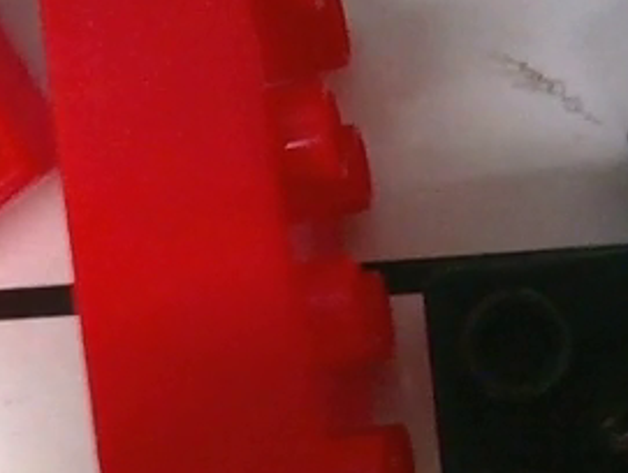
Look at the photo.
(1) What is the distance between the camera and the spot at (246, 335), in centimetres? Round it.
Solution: 7
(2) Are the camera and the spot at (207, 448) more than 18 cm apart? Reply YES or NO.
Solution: NO
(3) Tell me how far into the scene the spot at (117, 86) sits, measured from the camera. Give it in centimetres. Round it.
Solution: 8
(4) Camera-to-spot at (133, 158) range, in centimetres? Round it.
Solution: 8
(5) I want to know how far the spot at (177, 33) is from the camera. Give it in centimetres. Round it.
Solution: 8
